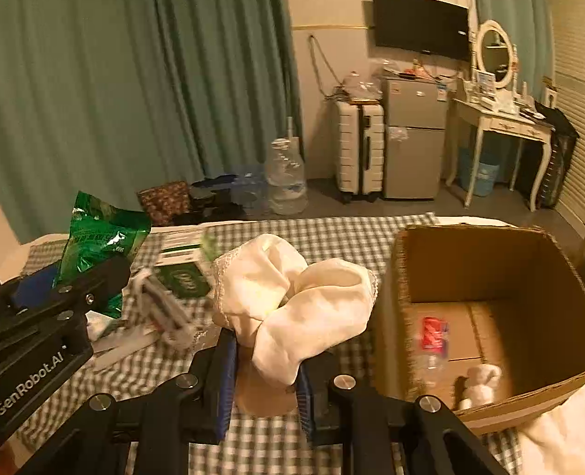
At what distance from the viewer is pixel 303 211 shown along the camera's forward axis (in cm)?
176.5

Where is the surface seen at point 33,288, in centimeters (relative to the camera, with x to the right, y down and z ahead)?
(-13.7, 2.5, 10.4)

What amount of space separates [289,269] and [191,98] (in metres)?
2.132

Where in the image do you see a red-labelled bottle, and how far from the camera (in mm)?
[432,336], 294 mm

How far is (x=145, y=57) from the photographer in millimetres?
1409

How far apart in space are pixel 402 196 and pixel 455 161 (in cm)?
57.2

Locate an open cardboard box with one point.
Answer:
(543, 262)

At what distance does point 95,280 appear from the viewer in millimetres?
103

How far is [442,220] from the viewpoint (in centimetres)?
54.9

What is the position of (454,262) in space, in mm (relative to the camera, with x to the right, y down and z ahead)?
(223, 31, 347)

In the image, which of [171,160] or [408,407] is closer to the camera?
[408,407]

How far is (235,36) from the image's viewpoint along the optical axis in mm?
1601

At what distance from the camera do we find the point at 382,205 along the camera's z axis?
175.9 cm

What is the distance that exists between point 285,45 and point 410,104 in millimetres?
892

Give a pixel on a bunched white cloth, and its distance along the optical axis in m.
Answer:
(293,299), 0.102 m

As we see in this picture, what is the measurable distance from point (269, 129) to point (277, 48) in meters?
0.605

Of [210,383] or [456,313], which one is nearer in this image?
[210,383]

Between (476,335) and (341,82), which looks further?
(341,82)

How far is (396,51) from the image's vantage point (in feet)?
5.028

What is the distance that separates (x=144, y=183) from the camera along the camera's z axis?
5.181 ft

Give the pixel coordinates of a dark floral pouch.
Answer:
(165, 204)
